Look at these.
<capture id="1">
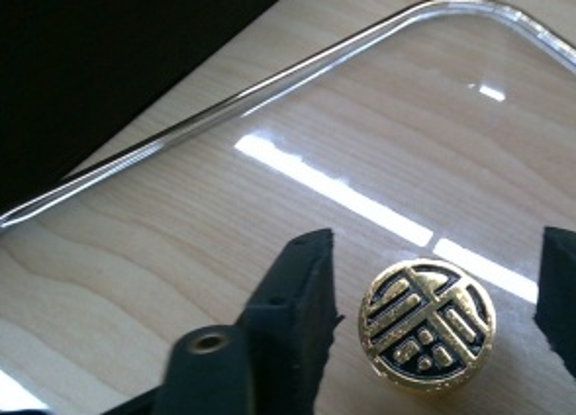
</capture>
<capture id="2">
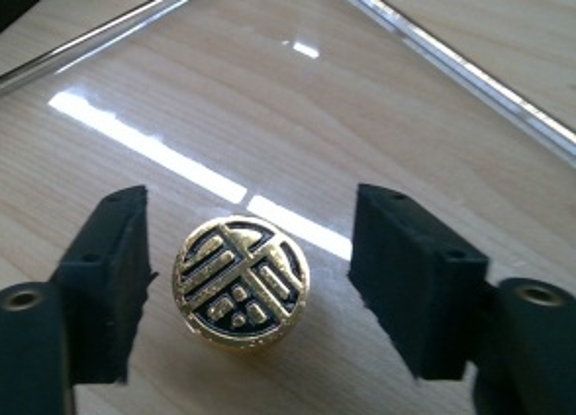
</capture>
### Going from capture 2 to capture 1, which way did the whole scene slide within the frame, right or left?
Right.

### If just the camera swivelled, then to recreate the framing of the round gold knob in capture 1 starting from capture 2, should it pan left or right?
Left.

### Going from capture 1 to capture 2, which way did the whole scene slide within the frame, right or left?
Left.

